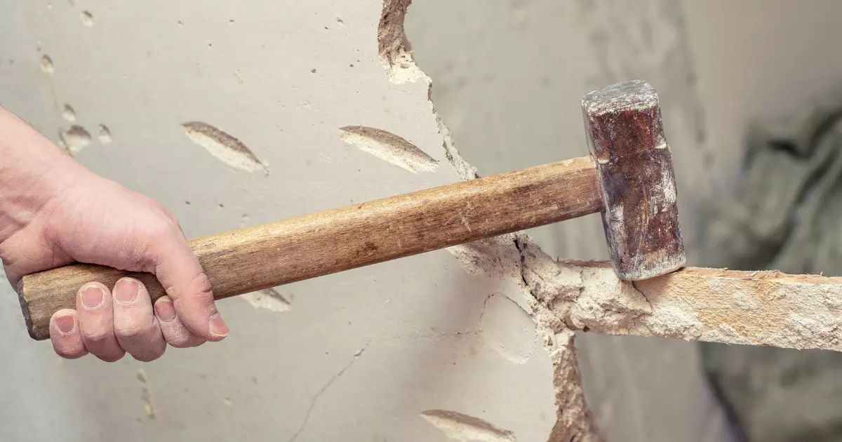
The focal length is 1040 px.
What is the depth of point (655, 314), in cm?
60.0
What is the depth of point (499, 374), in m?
0.66
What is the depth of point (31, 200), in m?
0.57
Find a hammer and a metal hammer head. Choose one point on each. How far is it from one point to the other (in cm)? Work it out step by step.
Hammer: at (442, 217), depth ≈ 56.1 cm
Metal hammer head: at (634, 180), depth ≈ 55.8 cm
Difference in the image plane ≈ 10.5 cm
Depth difference = 56.1 - 55.8 = 0.3 cm
Straight-line distance = √(difference in the image plane² + depth difference²) = √(10.5² + 0.3²) = 10.5 cm
